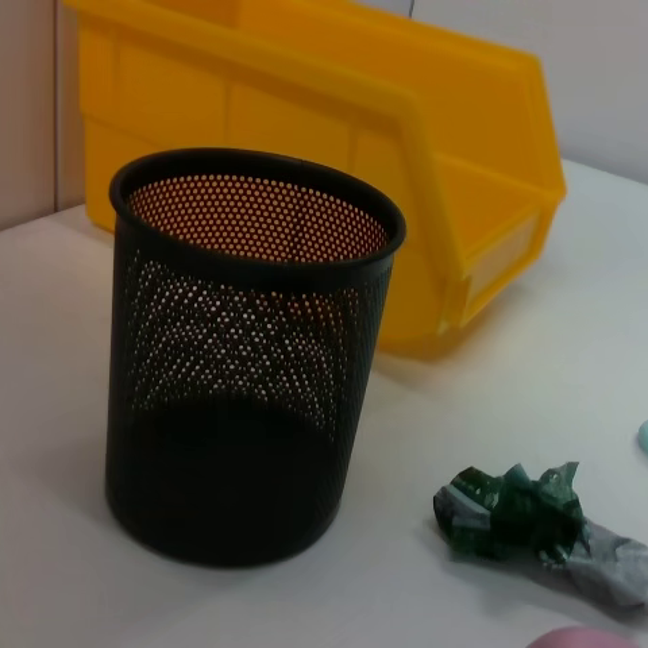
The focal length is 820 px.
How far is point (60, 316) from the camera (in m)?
0.355
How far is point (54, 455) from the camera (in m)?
0.280
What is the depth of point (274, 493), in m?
0.242
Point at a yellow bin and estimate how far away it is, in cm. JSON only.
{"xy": [353, 135], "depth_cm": 32.4}
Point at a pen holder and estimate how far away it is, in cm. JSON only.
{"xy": [243, 351], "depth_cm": 21.6}
